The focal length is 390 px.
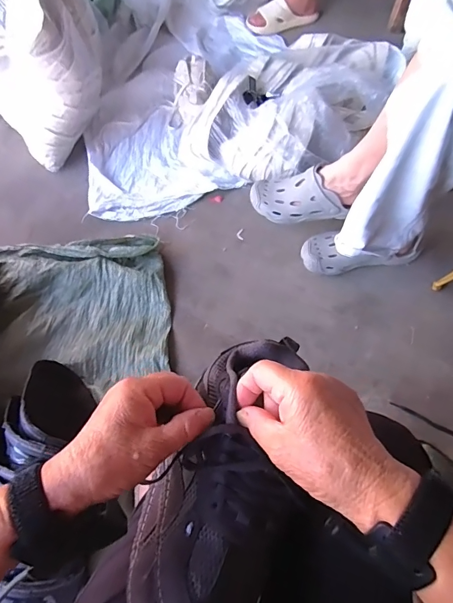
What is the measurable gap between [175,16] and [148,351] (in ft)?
4.365

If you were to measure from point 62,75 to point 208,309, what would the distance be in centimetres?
72.3

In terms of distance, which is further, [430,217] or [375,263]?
[430,217]

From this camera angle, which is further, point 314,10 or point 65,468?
point 314,10

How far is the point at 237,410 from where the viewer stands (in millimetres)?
312

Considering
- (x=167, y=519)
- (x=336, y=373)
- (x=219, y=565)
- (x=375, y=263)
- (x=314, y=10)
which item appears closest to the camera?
(x=219, y=565)

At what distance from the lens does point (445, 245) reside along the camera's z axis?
37.58 inches

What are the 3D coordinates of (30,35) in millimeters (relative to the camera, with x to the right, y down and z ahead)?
(-475, -645, 951)

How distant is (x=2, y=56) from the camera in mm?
1001

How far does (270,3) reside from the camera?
1413mm

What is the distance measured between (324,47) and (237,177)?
424 mm

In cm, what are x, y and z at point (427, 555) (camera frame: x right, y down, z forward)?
(10.9, 13.7, 21.2)

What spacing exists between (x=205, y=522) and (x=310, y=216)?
2.387ft

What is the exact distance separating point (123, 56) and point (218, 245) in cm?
86.6

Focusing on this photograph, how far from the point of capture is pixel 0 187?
1.123 metres

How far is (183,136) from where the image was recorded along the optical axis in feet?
3.578

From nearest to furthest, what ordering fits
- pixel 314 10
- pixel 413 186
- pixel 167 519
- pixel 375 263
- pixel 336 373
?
pixel 167 519 < pixel 413 186 < pixel 336 373 < pixel 375 263 < pixel 314 10

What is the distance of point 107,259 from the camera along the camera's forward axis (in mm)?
912

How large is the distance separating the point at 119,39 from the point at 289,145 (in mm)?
904

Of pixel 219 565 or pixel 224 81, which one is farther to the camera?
pixel 224 81

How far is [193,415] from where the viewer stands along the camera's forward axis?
30.2 centimetres

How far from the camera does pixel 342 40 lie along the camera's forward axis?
42.97 inches

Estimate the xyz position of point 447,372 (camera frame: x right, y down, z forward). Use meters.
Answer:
(0.450, 0.146, 0.800)
